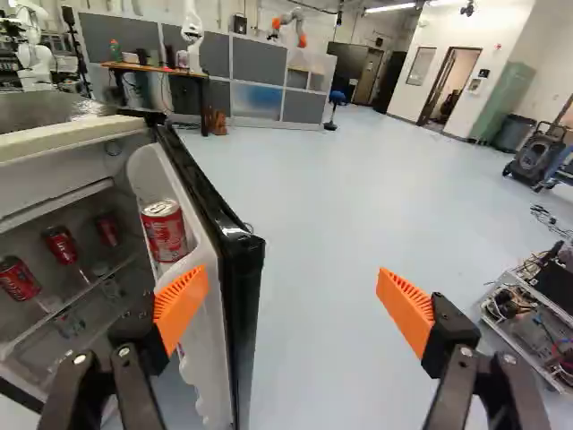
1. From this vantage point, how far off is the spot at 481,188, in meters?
2.962 meters
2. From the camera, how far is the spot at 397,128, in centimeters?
598.5 centimeters
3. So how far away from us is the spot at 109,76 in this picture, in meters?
2.547 meters
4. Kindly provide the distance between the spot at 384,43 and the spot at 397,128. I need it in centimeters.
401.6 centimeters
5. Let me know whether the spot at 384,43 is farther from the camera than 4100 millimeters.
yes
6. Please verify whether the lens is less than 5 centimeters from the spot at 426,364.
no
